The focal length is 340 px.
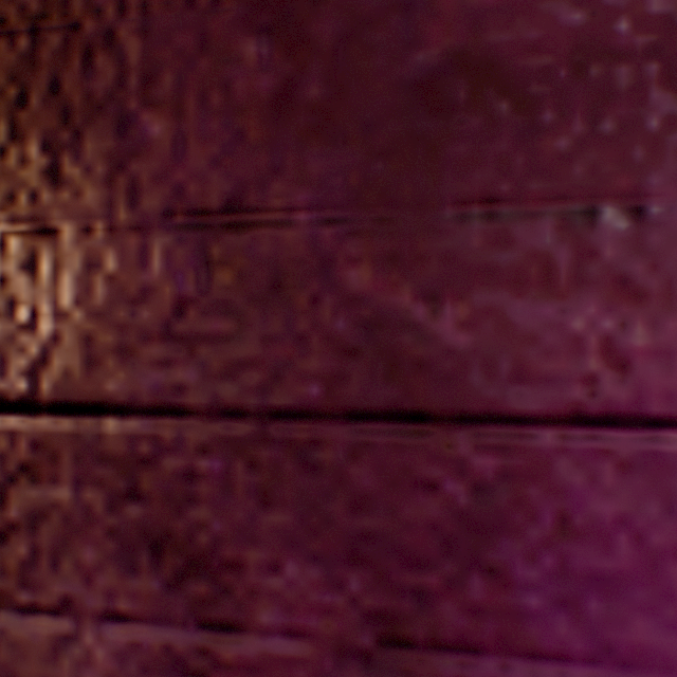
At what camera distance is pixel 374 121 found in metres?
0.62

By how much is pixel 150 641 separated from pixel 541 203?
43.5 inches

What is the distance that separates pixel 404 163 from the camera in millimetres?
615

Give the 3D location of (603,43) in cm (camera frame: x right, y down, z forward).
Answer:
(45, -50, 58)

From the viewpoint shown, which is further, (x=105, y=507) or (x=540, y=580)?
(x=105, y=507)

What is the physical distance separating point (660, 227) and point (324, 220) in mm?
574

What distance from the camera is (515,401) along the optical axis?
1.95 feet

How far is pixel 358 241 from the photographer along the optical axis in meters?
0.62

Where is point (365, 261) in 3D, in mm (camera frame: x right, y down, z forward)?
(50, -141, 622)

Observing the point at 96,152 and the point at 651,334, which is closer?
the point at 651,334

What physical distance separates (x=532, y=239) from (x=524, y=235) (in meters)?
0.02

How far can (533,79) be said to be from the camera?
23.3 inches

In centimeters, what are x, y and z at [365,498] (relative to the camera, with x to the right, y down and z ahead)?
(5, 29, 62)

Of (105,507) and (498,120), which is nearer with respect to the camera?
(498,120)

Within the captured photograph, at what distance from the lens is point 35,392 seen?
692 mm

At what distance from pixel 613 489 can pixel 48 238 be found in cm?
116

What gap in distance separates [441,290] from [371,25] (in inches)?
19.8

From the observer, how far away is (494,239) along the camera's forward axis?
599 mm

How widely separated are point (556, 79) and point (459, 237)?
1.03 ft

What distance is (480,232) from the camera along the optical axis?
0.60 metres

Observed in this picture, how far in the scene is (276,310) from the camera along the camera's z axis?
64 cm
